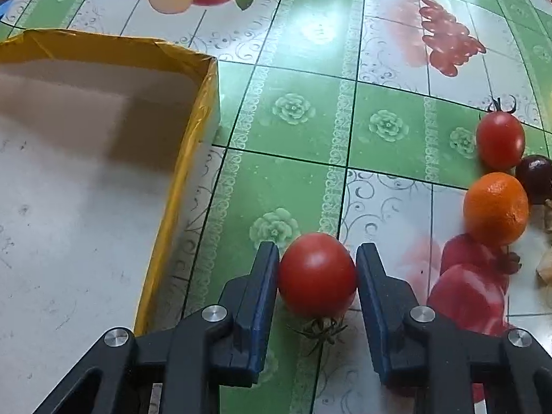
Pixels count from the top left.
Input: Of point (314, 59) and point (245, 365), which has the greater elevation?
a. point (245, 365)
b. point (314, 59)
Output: a
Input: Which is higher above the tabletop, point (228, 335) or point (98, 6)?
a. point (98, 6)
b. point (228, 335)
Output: b
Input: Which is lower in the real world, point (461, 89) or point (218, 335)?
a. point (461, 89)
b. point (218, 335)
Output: a
